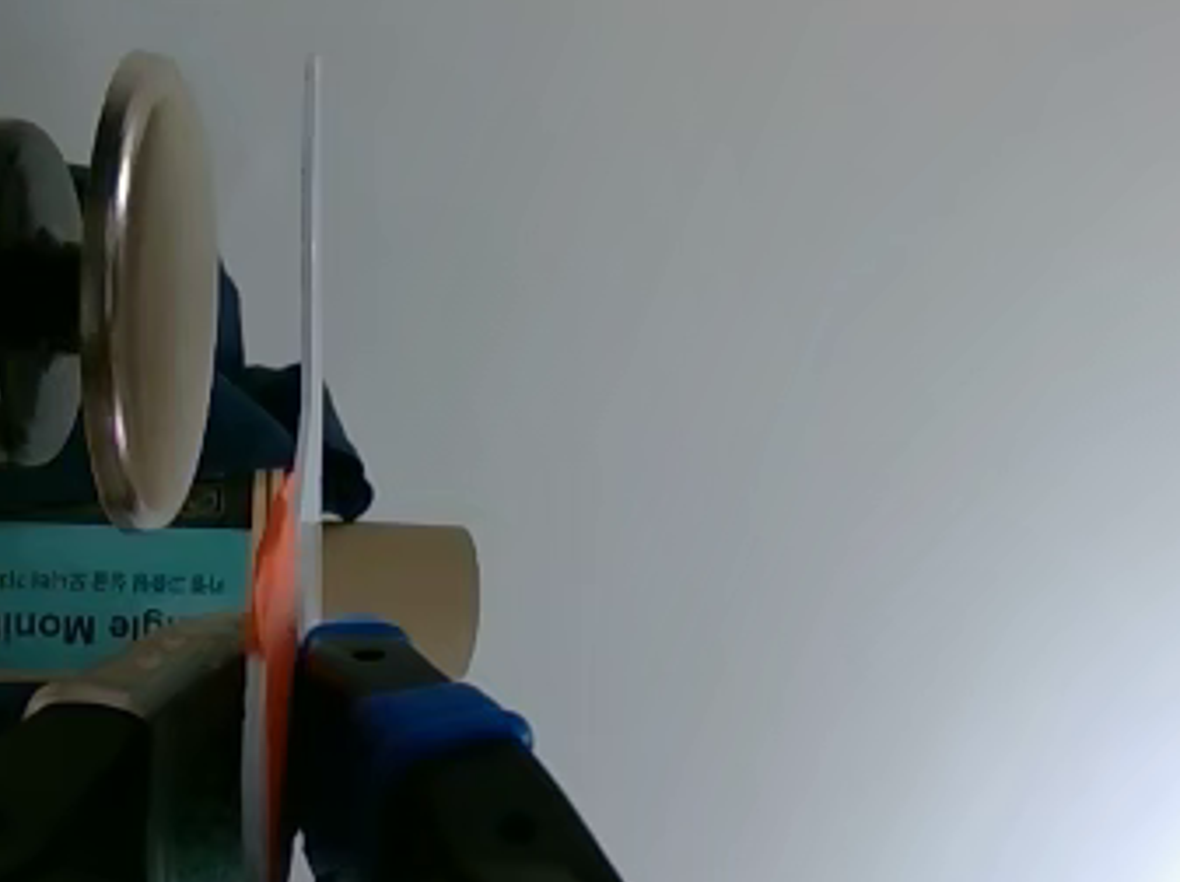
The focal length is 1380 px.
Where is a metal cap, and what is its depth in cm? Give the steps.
Location: (145, 218)
Opposite edges: (148, 57), (148, 526)
Size in pixels = 526 - 57 = 469 px
True size ≈ 4.8 cm
Depth = focal length × true size / size in pixels = 1380 × 4.8 / 469 = 14.1 cm
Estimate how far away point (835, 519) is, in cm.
124.7
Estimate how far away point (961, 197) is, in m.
1.050
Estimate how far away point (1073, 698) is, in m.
1.380
